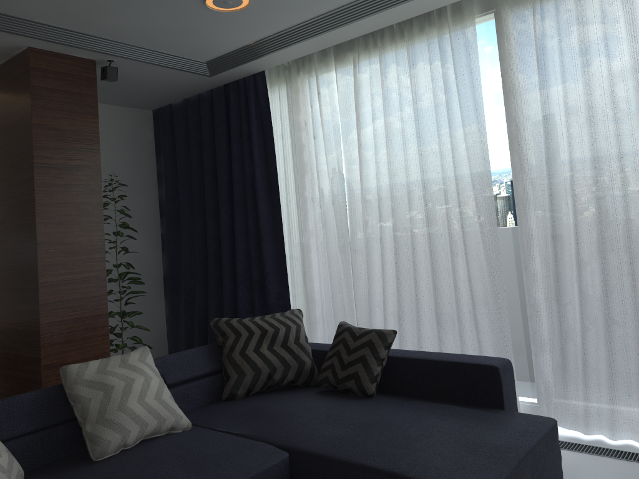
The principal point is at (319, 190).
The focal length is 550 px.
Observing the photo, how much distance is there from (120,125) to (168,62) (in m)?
1.37

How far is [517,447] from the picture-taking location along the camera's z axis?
85.1 inches

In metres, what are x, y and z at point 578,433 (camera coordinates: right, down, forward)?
(1.42, 1.33, 3.02)

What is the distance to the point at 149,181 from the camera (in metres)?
5.32

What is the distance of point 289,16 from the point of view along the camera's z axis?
11.2ft

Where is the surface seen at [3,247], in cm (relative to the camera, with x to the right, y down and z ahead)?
(-215, 39, 375)

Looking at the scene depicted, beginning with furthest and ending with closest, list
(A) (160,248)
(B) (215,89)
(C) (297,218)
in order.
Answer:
(A) (160,248), (B) (215,89), (C) (297,218)

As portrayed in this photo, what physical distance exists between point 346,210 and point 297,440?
74.8 inches

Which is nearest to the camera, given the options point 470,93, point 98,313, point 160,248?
point 470,93

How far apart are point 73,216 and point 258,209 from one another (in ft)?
4.61

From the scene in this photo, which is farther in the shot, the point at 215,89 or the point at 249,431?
the point at 215,89

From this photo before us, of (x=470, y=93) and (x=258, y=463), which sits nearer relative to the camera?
(x=258, y=463)

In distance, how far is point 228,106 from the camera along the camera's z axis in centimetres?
481

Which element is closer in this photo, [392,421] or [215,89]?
[392,421]

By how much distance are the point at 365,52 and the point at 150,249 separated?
279cm

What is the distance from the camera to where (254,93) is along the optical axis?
4.57 meters

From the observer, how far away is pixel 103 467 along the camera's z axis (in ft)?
7.40

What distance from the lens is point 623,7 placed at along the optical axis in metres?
2.83

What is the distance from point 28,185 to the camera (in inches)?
139

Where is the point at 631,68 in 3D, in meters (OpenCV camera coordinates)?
(1.59, -0.62, 2.82)

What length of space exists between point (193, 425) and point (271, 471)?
2.37 ft

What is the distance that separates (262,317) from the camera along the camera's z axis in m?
3.38

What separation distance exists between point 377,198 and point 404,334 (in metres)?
0.95
